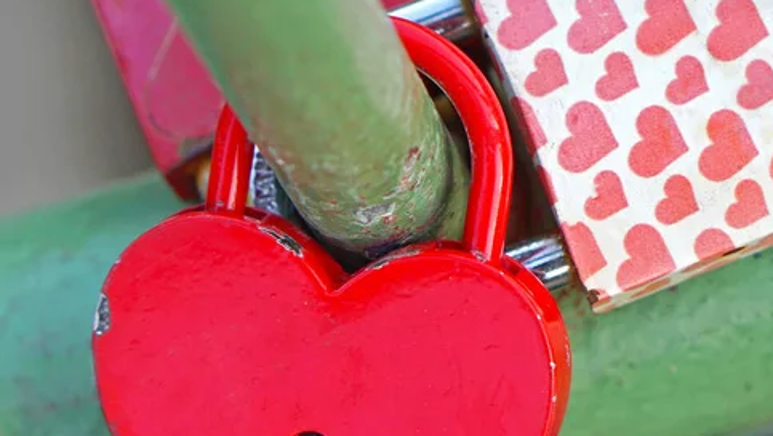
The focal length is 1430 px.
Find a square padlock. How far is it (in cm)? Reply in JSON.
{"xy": [684, 63], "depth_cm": 17.5}
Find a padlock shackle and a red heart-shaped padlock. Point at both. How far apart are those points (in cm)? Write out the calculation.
Padlock shackle: at (469, 113), depth ≈ 16.0 cm
Red heart-shaped padlock: at (333, 382), depth ≈ 15.5 cm
Offset in the image plane ≈ 3.3 cm
Depth offset = 16.0 - 15.5 = 0.5 cm
Distance = √(offset in the image plane² + depth offset²) = √(3.3² + 0.5²) = 3.3 cm
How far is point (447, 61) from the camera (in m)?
0.159
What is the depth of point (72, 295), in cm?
20.7
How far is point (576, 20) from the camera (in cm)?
17.6
